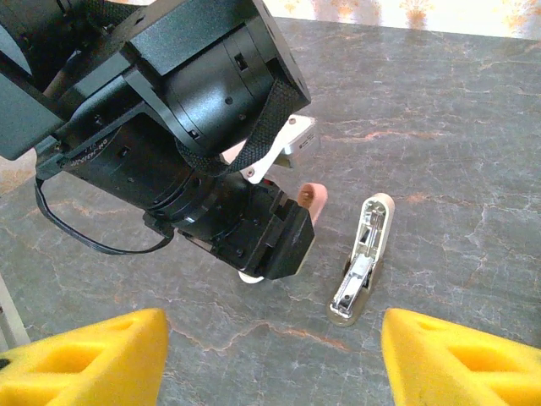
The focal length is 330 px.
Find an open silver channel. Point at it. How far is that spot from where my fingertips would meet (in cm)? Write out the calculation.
Where the fingertips would meet: pixel (275, 324), depth ≈ 9.3 cm
Open silver channel: pixel (359, 271), depth ≈ 27.7 cm
Ahead = object depth - fingertip depth = 27.7 - 9.3 = 18.4 cm
Right of the fingertips ≈ 7.2 cm
Down from the fingertips ≈ 2.4 cm
Straight-line distance = √(ahead² + right² + down²) = √(18.4² + 7.2² + 2.4²) = 19.9 cm
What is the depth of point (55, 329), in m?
0.340
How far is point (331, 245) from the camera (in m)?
0.326
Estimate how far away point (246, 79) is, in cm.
13.5
